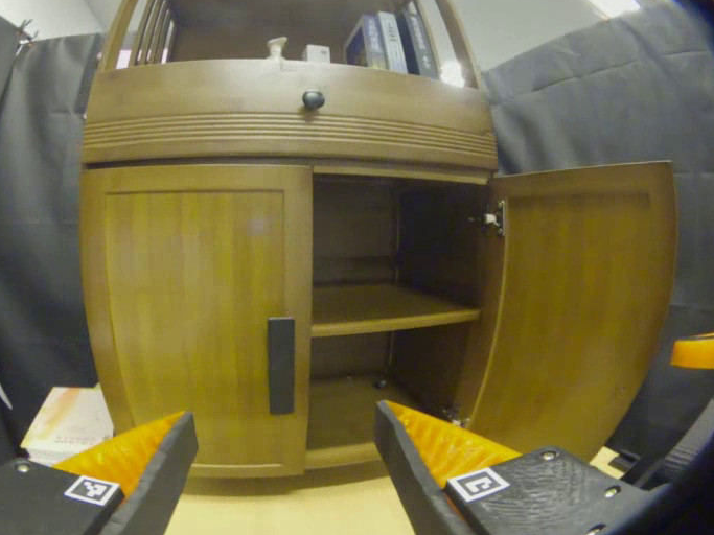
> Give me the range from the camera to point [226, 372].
42cm
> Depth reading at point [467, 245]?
61cm
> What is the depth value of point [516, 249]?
47cm
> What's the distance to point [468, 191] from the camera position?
59cm
